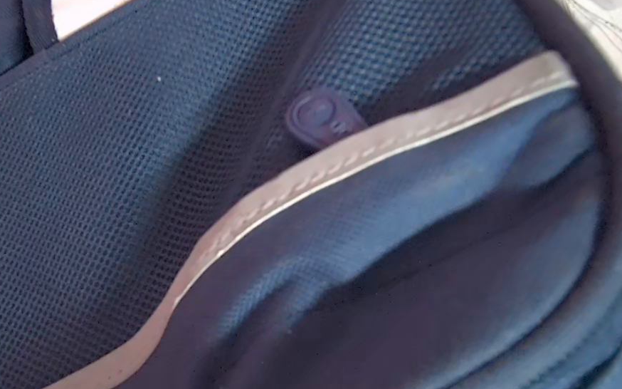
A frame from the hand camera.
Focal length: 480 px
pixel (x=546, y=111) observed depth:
94 mm
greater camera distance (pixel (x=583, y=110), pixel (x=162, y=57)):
pixel (x=162, y=57)
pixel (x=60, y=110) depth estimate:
145 mm
